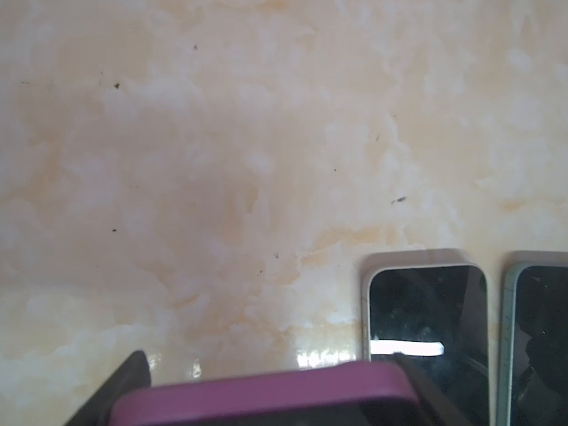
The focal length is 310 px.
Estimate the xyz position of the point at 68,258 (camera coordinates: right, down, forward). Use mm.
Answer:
(-114, 22, 158)

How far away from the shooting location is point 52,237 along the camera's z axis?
15.7 cm

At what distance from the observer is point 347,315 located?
0.184 meters

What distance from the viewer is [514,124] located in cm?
20.0

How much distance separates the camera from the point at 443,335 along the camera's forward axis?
0.186 m

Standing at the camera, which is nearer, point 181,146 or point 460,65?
point 181,146

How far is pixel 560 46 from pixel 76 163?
299mm

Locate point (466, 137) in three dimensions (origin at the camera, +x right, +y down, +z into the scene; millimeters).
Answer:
(110, -44, 194)

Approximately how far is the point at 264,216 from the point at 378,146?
0.077 metres

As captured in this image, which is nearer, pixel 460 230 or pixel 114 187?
pixel 114 187

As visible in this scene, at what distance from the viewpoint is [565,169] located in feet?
0.677

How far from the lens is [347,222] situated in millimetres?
183

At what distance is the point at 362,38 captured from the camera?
0.596ft

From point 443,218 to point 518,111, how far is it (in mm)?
80

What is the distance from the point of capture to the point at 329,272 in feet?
0.597

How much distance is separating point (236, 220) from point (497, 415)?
0.187m

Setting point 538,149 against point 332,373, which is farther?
point 538,149

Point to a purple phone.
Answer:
[265, 400]
